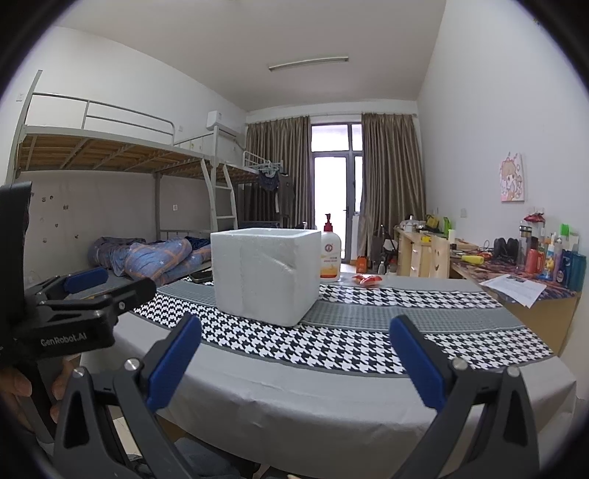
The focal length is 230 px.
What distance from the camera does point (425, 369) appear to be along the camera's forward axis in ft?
0.24

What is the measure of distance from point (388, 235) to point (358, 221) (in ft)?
2.50

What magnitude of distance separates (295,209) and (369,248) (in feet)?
4.90

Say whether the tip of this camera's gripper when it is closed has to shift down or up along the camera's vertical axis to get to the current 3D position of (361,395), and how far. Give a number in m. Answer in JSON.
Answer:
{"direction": "down", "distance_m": 0.131}

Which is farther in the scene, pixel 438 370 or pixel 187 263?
pixel 187 263

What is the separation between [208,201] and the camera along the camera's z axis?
3.45 m

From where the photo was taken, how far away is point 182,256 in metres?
1.66

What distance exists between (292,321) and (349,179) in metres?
3.86

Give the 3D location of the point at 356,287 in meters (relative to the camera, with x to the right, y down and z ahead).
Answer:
(0.169, 0.099, 0.602)

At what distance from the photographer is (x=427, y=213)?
10.320 feet

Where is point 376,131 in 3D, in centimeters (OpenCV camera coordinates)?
(143.1, -209.2, 337.8)

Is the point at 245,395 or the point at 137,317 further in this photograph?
the point at 137,317

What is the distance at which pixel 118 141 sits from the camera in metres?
1.03

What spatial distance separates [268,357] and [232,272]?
17.6 centimetres

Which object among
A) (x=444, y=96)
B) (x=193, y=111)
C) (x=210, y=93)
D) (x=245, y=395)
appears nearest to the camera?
(x=245, y=395)

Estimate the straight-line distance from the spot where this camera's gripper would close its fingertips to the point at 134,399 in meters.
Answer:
0.10

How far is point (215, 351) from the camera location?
11.92 inches

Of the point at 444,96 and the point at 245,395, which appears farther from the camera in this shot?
the point at 444,96

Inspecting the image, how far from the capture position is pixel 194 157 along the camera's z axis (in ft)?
6.12

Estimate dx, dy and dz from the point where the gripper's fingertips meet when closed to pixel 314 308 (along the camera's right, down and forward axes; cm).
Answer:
(4.0, 8.5, 34.2)

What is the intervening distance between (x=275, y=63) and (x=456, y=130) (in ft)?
8.49

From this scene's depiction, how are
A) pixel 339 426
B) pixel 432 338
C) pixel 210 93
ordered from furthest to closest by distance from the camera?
pixel 210 93
pixel 432 338
pixel 339 426

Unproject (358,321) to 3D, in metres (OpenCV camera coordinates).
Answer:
(0.122, 0.134, 0.407)

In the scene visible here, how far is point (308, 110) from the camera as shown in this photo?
3742 millimetres

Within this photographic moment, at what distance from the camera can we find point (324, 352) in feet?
1.02

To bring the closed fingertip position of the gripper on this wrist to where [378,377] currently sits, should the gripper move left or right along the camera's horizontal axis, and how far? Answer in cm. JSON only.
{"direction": "right", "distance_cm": 10.7}

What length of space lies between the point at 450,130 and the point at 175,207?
11.941 ft
